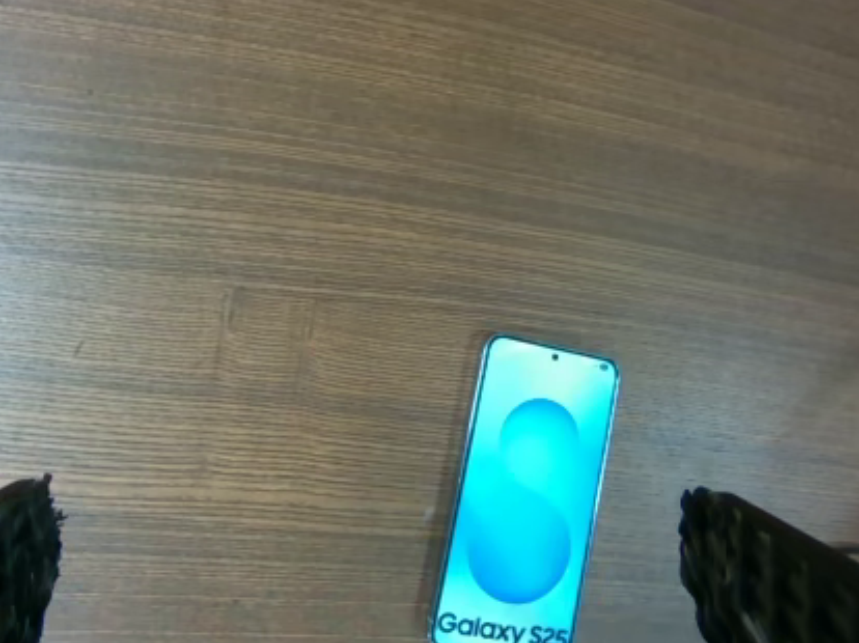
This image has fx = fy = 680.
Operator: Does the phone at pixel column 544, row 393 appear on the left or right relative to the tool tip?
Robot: Right
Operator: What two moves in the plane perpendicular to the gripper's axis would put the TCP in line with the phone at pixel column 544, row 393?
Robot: Right 3.0 inches, then down 4.6 inches
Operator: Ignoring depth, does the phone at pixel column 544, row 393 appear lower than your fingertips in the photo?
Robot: No
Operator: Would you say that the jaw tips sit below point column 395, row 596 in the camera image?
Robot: No
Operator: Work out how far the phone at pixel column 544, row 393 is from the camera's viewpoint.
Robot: 12.6 inches
